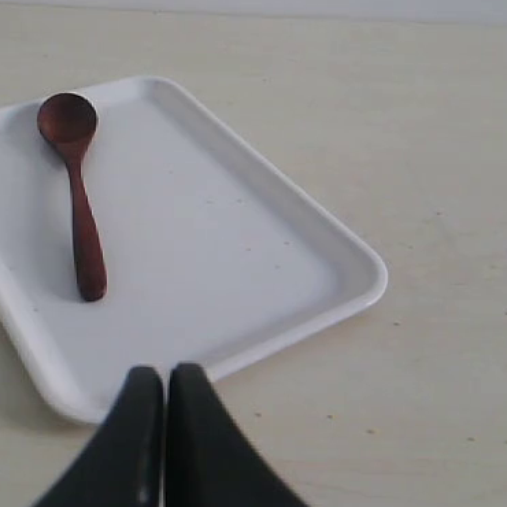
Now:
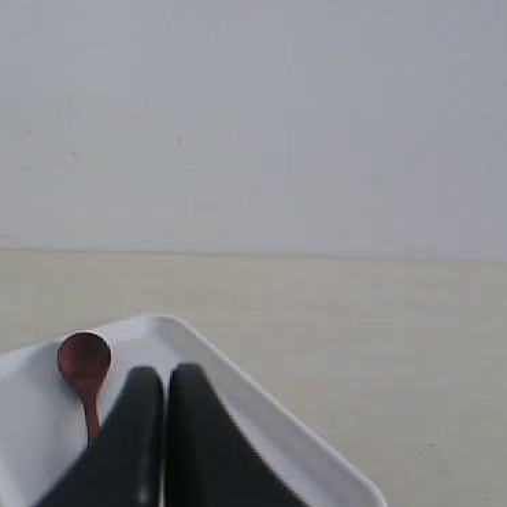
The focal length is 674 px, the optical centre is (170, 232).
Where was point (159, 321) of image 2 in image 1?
[152, 84]
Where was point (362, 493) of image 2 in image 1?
[362, 260]
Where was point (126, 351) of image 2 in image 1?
[115, 115]
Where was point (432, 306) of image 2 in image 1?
[452, 72]
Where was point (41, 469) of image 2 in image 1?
[23, 232]
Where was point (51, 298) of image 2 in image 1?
[30, 56]
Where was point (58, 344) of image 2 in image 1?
[37, 106]
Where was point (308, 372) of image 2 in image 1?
[312, 140]
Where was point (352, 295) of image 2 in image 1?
[365, 60]
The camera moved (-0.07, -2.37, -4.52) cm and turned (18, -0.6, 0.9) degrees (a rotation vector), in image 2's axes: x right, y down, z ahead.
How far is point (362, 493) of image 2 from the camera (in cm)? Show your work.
Same point in image 1: (362, 260)
Lens distortion: small
Corrected for the turn = (362, 260) rotated by (-18, 0.6, -0.9) degrees = (385, 479)
Shift in x = 385 - 362 = 23 px
Pixels from centre = 385 - 170 = 215 px
Depth = (focal length * move right - pixels from centre * move ahead) / shift = (674 * (-0.07) - 215 * (-4.52)) / 23 = (-47.18 - (-971.8)) / 23 = 924.62 / 23 = 40.2 cm
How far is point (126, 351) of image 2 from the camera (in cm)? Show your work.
Same point in image 1: (115, 115)
Lens distortion: small
Corrected for the turn = (115, 115) rotated by (-18, 0.6, -0.9) degrees = (122, 329)
Shift in y = 329 - 351 = -22 px
Pixels from centre = 329 - 232 = 97 px
Depth = (focal length * move down - pixels from centre * move ahead) / shift = (674 * (-2.37) - 97 * (-4.52)) / (-22) = (-1597.38 - (-438.44)) / (-22) = -1158.94 / (-22) = 52.7 cm
